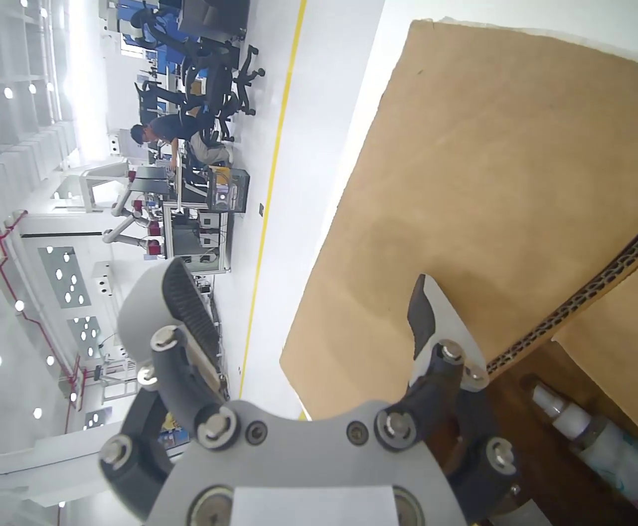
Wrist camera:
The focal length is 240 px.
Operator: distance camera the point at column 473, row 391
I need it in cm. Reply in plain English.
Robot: From where the picture was taken, the point at column 473, row 391 is about 7.7 centimeters away.
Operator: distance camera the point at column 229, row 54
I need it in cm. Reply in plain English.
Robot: From where the picture was taken, the point at column 229, row 54 is about 210.0 centimeters away.
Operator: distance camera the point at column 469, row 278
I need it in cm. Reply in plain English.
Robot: From where the picture was taken, the point at column 469, row 278 is about 10.6 centimeters away.
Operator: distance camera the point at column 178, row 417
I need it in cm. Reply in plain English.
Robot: From where the picture was taken, the point at column 178, row 417 is about 6.3 centimeters away.
